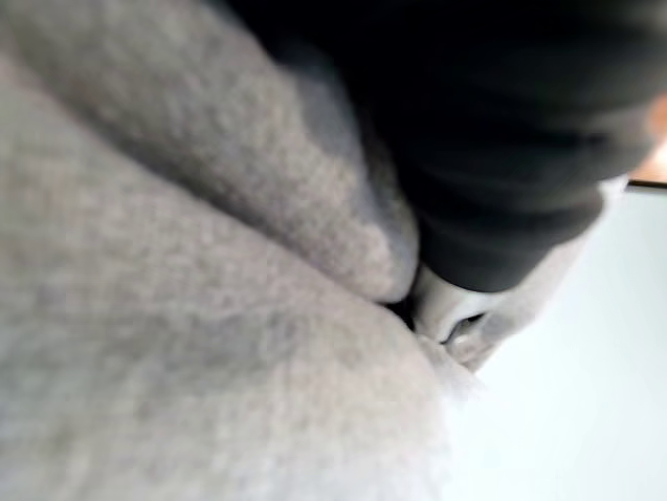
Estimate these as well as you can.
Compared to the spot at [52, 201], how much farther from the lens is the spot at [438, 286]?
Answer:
3.5cm
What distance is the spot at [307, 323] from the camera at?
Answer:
6.7cm
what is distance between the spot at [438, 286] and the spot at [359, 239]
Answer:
2.5cm
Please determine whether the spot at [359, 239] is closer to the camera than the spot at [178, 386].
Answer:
no
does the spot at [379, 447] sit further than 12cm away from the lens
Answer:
no
